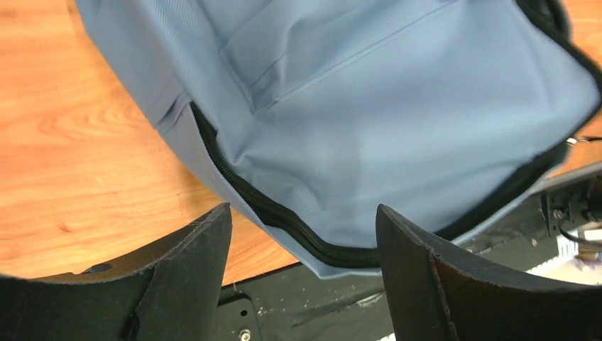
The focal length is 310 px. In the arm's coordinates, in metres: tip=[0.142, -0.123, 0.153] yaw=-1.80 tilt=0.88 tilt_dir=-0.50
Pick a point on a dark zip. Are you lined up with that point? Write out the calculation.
Dark zip: at (244, 194)
Spot straight below the gripper: (277, 195)
Offset right in the picture ≈ -0.023 m
Offset up in the picture ≈ 0.003 m
Picture right, in the arm's axes = (cos(yaw), sin(yaw)) = (cos(-1.80), sin(-1.80)) = (-0.227, -0.974)
Picture up, in the arm's axes = (-sin(yaw), cos(yaw)) = (0.974, -0.227)
Move = offset right × picture right + offset up × picture up = -0.023 × (-0.227, -0.974) + 0.003 × (0.974, -0.227) = (0.008, 0.022) m
New position = tip + move = (0.142, -0.123) + (0.008, 0.022) = (0.150, -0.101) m
Length of the move = √(0.008² + 0.022²) = 0.023 m
Lined up (within 0.02 m)? 0.023 ≥ 0.02, so no
